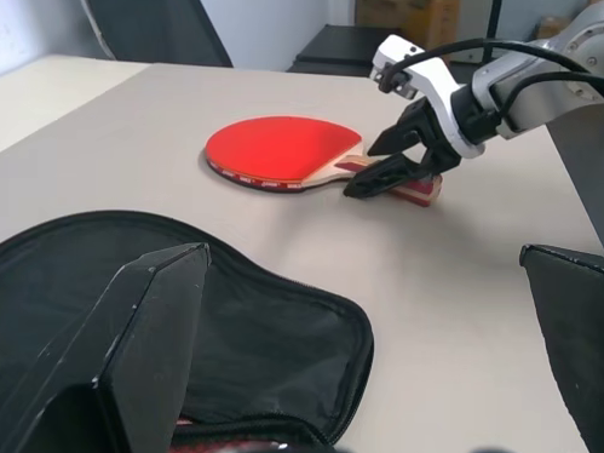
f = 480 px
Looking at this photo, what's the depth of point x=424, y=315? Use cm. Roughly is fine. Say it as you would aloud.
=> thirty-one centimetres
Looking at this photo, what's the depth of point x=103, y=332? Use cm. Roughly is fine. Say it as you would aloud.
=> seven centimetres
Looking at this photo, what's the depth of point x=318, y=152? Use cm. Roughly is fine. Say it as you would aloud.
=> forty-nine centimetres
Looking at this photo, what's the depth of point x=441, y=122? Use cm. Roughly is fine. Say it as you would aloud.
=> thirty-seven centimetres
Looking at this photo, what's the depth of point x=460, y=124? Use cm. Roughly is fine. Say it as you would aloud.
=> thirty-six centimetres
